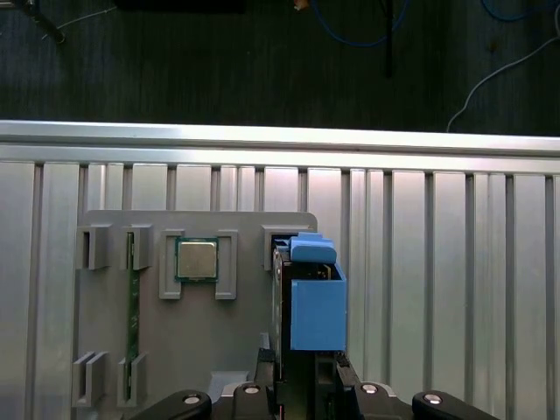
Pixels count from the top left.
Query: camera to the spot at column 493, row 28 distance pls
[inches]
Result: It's about 46.6 inches away.
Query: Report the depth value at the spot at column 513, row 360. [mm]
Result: That's 321 millimetres.
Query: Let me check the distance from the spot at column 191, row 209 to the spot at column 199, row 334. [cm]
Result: My estimate is 11.0 centimetres.
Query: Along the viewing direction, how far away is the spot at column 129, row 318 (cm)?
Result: The spot at column 129, row 318 sits about 27.6 centimetres away.
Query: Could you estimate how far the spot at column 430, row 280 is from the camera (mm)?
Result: Close to 323 millimetres.
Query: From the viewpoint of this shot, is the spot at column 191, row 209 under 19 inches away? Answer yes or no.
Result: yes
